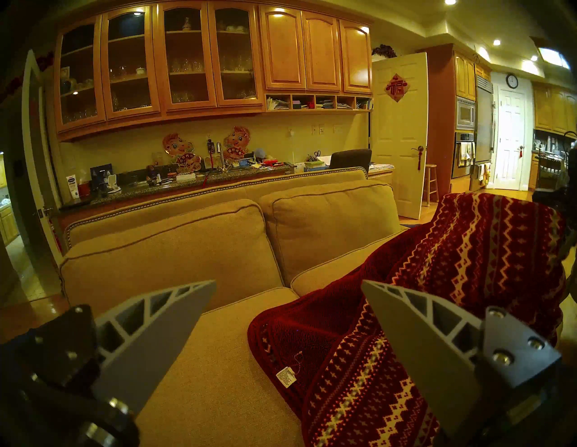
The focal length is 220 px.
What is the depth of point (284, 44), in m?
1.775
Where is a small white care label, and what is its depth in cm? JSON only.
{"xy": [287, 377], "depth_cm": 35.0}
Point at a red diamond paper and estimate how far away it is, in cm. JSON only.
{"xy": [397, 86], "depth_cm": 237.2}
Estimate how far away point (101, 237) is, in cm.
59.6
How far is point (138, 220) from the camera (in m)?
0.713
